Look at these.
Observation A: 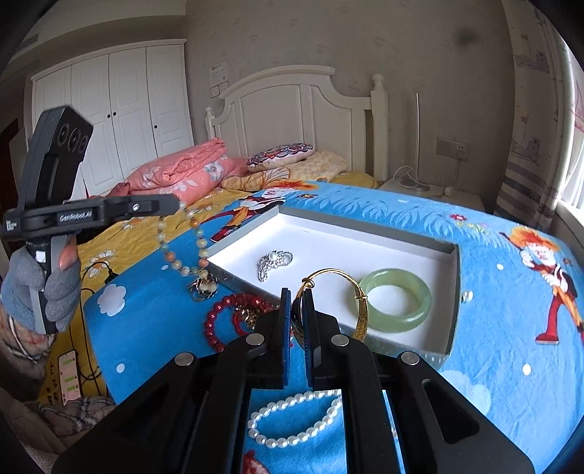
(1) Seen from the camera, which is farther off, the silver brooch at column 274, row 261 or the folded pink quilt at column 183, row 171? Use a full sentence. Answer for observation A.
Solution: Measured from the camera, the farther of the silver brooch at column 274, row 261 and the folded pink quilt at column 183, row 171 is the folded pink quilt.
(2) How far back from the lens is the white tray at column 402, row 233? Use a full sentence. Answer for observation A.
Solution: Relative to the camera, the white tray at column 402, row 233 sits at a depth of 0.275 meters.
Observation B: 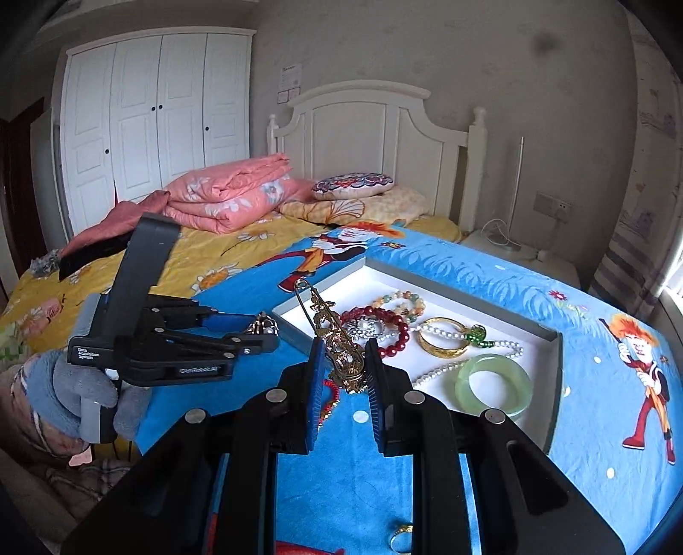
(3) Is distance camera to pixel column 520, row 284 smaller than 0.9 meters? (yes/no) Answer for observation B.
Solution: Yes.
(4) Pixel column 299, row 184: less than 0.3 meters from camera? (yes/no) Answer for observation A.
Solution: No.
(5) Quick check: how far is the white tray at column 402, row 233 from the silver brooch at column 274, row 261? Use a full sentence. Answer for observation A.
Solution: The distance of the white tray at column 402, row 233 from the silver brooch at column 274, row 261 is about 0.171 meters.
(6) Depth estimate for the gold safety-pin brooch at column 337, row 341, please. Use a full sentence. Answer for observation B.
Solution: From the lens, the gold safety-pin brooch at column 337, row 341 is about 0.134 meters away.
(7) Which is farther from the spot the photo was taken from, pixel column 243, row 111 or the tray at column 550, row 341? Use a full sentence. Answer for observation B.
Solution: From the camera's viewpoint, the farther of pixel column 243, row 111 and the tray at column 550, row 341 is pixel column 243, row 111.
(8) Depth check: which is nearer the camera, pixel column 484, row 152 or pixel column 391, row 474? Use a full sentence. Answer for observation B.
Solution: For pixel column 484, row 152 versus pixel column 391, row 474, closer to the camera is pixel column 391, row 474.
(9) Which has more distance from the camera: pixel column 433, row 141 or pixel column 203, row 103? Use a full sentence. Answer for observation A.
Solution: Comparing how far pixel column 203, row 103 and pixel column 433, row 141 are from the camera, the farther is pixel column 203, row 103.
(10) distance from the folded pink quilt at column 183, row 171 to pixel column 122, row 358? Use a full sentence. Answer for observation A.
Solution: The 3D distance between the folded pink quilt at column 183, row 171 and pixel column 122, row 358 comes to 1.042 meters.
